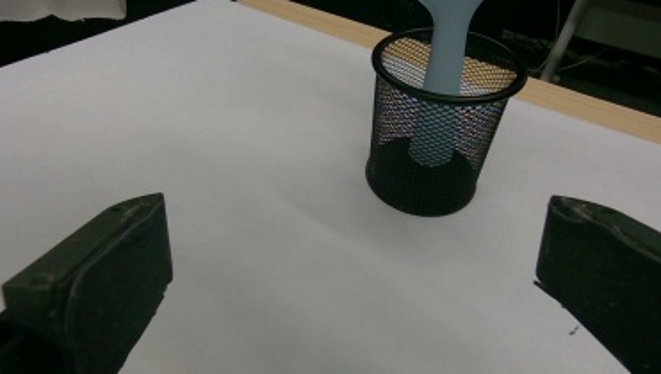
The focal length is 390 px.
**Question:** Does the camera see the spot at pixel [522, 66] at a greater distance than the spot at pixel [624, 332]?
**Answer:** yes

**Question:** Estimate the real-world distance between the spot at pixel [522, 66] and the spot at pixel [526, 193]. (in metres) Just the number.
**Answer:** 0.105

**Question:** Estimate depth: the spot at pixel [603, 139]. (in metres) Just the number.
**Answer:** 0.338

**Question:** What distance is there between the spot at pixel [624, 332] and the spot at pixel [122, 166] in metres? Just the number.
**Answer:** 0.313

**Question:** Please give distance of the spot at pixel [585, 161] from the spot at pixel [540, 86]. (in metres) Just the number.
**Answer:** 0.160

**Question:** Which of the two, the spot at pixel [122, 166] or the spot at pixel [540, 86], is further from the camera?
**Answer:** spot at pixel [540, 86]

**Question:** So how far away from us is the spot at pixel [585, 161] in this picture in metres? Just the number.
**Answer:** 0.317

